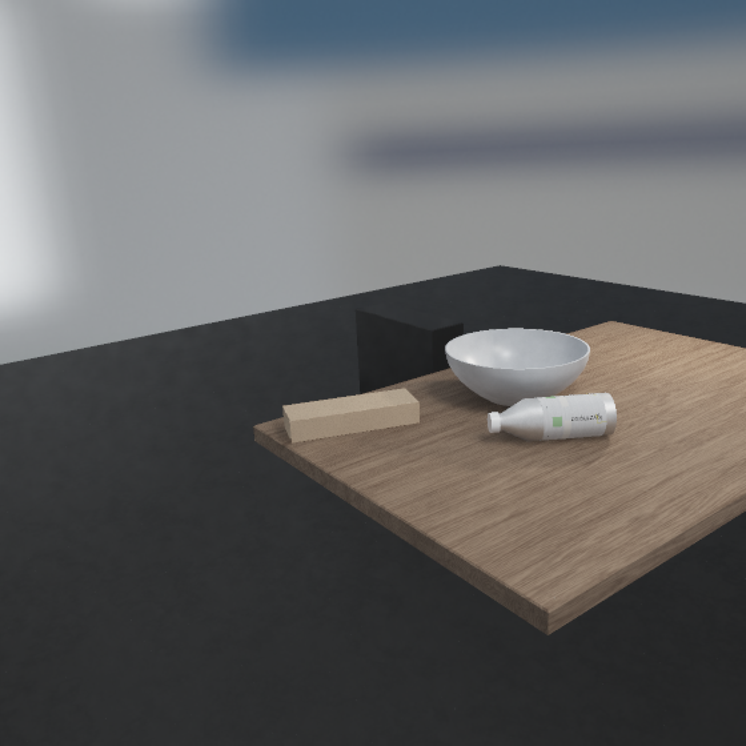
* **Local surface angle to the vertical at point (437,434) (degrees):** 90
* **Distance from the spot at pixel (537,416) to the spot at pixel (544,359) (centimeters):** 29.9
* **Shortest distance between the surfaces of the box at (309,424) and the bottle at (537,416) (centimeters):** 12.3
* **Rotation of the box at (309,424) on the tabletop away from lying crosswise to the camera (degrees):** 16
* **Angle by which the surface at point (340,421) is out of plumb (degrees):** 1
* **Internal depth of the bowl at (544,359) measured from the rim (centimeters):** 8.7
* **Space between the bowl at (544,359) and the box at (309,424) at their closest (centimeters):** 8.5
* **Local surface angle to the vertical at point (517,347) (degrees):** 29
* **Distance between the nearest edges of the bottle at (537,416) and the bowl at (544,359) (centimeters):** 4.4
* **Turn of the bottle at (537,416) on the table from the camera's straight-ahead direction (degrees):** 86
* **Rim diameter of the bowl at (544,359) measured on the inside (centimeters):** 23.8
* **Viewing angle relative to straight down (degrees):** 72
